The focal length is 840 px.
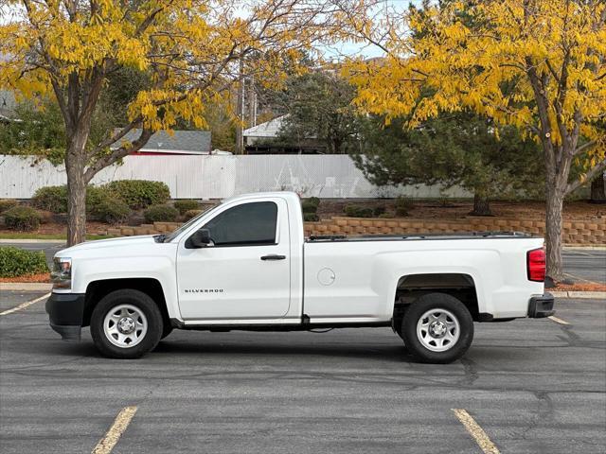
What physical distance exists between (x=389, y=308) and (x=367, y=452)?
3319 mm

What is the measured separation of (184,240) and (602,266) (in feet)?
52.2

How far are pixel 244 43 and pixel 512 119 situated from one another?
19.1 feet

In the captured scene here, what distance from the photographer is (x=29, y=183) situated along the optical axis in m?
36.6

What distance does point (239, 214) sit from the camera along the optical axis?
9.63 m

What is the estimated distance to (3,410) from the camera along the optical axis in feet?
24.1

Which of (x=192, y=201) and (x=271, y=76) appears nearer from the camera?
(x=271, y=76)

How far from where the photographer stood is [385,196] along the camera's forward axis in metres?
36.7

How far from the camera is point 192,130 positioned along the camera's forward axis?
5944cm

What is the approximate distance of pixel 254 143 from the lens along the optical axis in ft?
174

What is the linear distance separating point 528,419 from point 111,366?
178 inches

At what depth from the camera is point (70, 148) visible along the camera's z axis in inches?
663

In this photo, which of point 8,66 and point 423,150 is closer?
point 8,66

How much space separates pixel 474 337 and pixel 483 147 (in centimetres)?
1701

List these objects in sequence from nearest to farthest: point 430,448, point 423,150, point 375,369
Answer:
point 430,448 < point 375,369 < point 423,150

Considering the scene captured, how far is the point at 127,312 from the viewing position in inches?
372

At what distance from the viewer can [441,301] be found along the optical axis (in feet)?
30.8

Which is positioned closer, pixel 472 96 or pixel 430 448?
pixel 430 448

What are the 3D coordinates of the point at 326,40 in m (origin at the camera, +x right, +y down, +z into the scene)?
(0.45, -3.61, 16.14)

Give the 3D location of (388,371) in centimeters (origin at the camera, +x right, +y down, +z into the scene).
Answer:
(94, 158, 917)

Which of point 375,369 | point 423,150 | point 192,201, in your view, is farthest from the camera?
point 192,201

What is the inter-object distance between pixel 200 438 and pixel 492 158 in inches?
909

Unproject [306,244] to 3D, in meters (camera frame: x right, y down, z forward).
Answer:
(0.04, 0.20, 9.45)
